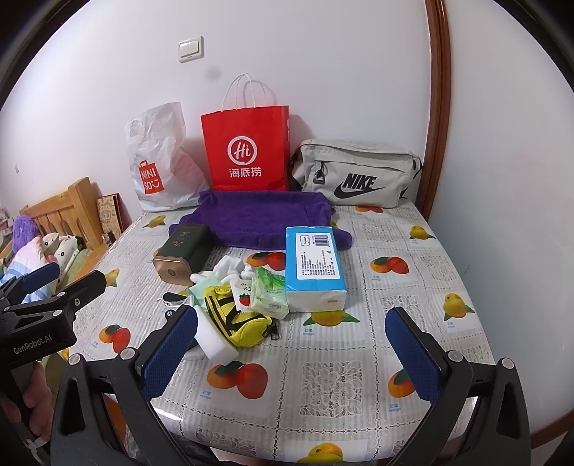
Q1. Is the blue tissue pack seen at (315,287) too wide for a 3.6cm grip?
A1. Yes.

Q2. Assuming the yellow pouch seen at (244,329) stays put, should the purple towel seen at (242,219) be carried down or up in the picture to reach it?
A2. Down.

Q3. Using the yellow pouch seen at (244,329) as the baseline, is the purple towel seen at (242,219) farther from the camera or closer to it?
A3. Farther.

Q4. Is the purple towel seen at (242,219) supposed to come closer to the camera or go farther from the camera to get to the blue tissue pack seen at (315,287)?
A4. Closer.

